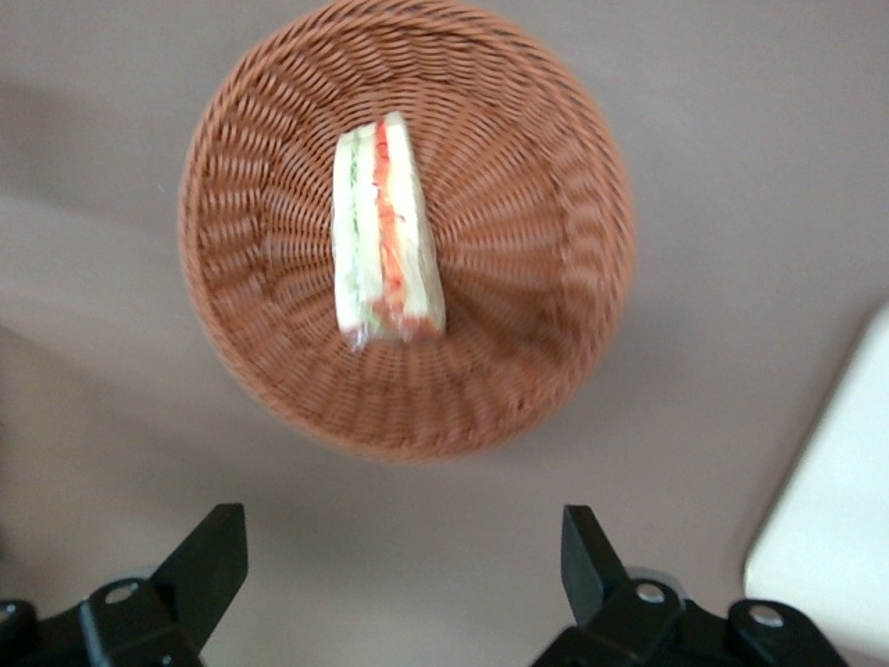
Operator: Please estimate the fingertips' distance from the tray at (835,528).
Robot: about 41 cm
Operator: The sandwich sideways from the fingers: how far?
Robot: left: 2 cm
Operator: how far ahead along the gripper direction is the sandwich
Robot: about 15 cm
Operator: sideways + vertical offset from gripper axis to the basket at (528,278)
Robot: right: 7 cm, then up: 6 cm
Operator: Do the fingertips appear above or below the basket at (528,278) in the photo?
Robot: below
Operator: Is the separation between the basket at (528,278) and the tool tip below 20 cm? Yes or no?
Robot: no
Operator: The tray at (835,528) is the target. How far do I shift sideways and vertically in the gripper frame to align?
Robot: right: 31 cm, then down: 13 cm
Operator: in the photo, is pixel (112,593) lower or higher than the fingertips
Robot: lower
